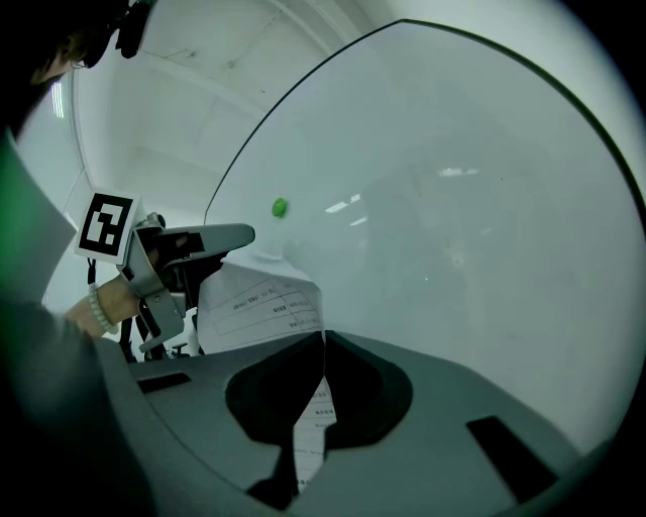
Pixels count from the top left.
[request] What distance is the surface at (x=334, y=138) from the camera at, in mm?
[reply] 170mm.
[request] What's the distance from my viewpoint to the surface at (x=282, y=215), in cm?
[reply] 21.4cm.
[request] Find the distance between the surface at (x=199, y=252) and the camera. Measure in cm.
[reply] 12.7cm.
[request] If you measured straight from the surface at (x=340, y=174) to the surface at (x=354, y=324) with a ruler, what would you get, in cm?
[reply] 15.4cm.
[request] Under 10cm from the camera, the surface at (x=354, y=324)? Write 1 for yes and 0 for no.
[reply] 0
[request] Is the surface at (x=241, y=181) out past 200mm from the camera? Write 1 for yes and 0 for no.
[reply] 1
